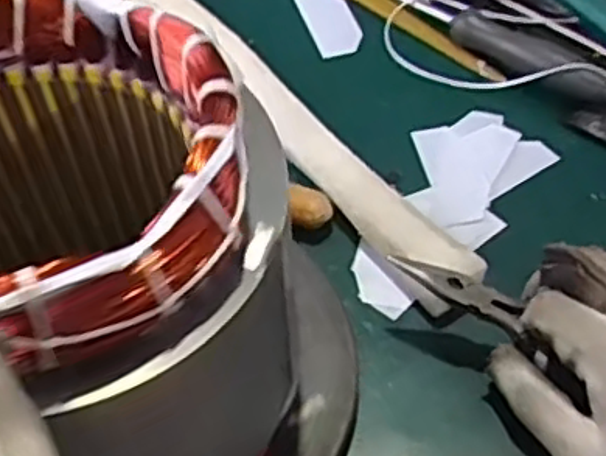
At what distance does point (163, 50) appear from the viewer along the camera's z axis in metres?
0.283

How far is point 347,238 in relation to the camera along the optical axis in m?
0.444

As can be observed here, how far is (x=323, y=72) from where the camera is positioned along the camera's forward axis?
0.525 metres

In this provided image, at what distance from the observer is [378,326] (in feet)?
1.358

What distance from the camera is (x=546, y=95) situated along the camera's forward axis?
19.43 inches

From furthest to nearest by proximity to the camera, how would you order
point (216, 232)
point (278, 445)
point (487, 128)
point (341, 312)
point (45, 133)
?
point (487, 128), point (341, 312), point (278, 445), point (45, 133), point (216, 232)

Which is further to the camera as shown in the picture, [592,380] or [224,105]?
[592,380]

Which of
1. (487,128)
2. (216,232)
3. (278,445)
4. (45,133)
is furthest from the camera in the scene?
(487,128)

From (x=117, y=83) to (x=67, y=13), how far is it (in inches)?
1.07

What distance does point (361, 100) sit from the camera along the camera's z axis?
20.23 inches

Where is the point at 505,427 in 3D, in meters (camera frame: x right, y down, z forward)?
(0.091, 0.089, 0.379)

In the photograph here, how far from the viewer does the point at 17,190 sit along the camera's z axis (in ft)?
1.136

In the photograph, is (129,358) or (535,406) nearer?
(129,358)

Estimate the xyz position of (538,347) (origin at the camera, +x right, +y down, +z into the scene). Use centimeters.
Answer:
(10.2, 5.2, 36.9)

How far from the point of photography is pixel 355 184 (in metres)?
0.442

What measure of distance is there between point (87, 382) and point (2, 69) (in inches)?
4.78

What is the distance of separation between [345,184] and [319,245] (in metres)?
0.034

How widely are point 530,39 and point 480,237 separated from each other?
0.138 m

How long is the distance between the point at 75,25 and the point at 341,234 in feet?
0.615

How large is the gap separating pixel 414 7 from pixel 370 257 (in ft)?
0.624

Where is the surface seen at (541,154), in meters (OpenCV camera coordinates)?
(0.131, -0.039, 0.477)

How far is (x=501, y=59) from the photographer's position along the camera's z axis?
514mm
